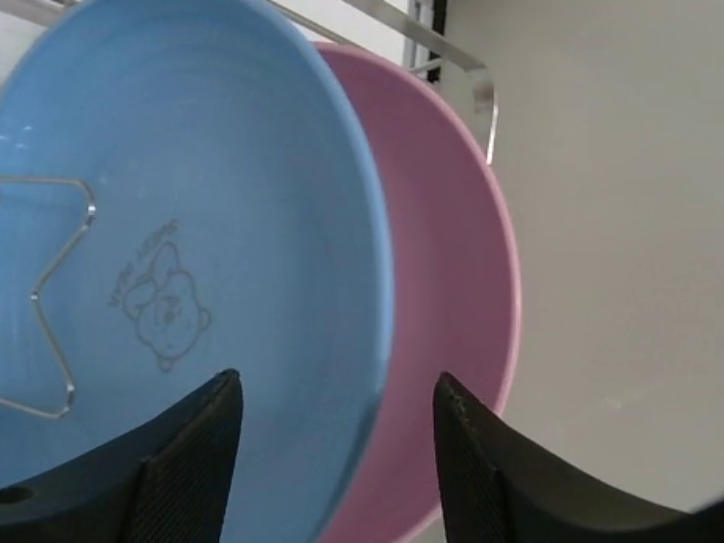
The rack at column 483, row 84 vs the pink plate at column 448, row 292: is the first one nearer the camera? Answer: no
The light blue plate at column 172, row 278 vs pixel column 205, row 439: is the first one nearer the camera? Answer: no
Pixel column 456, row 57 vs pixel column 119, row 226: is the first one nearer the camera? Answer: no
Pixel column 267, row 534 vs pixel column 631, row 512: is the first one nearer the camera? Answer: no
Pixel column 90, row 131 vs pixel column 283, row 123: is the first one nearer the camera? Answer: no
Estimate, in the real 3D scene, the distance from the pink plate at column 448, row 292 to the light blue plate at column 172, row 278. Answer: 9.1 cm
